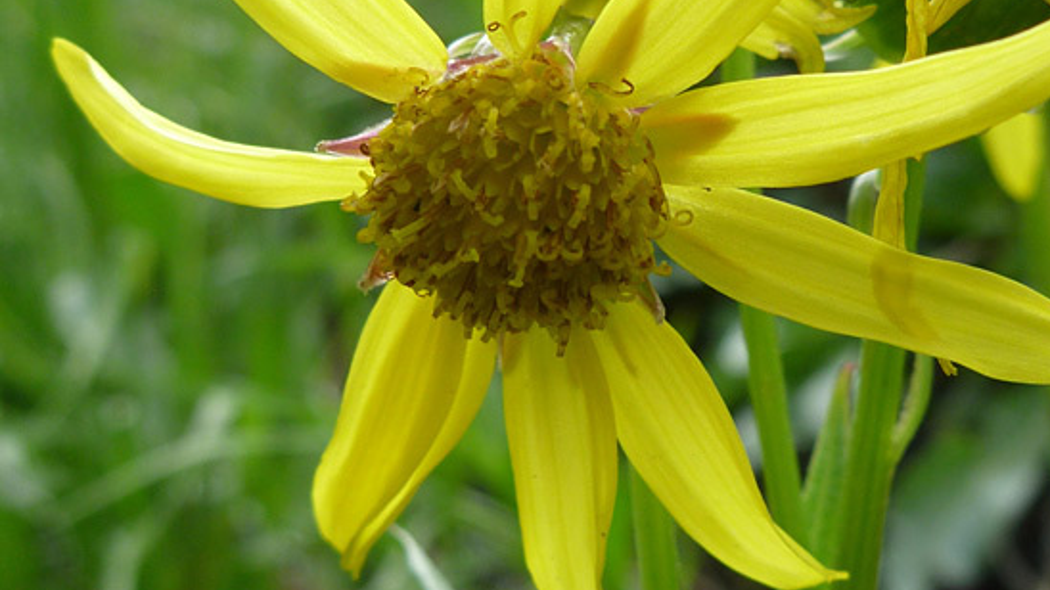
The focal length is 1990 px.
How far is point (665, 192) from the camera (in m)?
0.089
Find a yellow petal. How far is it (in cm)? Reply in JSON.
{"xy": [876, 104], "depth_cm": 8.0}
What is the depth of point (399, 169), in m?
0.092
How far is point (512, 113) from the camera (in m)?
0.091
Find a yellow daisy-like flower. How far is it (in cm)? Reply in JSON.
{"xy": [583, 150], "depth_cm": 8.9}
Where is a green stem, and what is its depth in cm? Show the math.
Position in the image: (773, 418)
Endpoints: (753, 307), (796, 537)
Span in pixels = sqrt((796 - 753)^2 + (537 - 307)^2) = 234 px
Physical span ≈ 1.1 cm
Depth = focal length * physical span / span in pixels = 1990 * 1.1 / 234 = 9.4 cm
